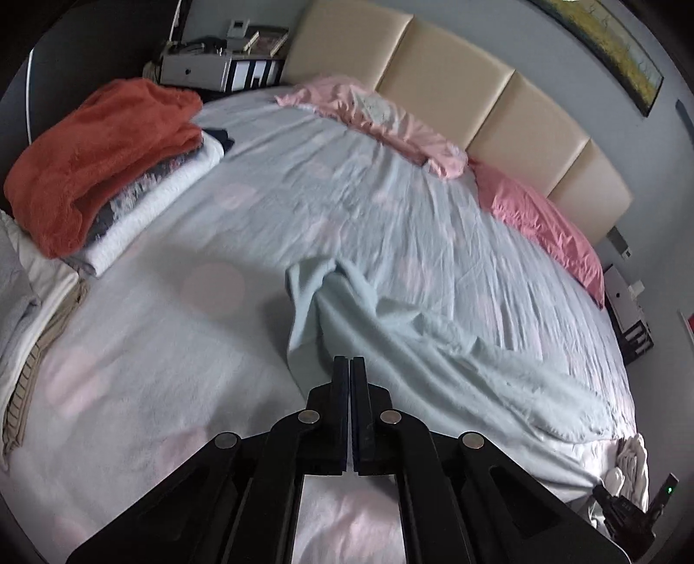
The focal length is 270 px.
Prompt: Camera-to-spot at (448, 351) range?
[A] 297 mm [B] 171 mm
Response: A

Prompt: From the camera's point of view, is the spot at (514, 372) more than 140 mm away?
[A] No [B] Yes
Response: B

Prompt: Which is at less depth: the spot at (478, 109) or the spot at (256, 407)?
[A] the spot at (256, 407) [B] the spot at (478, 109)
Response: A

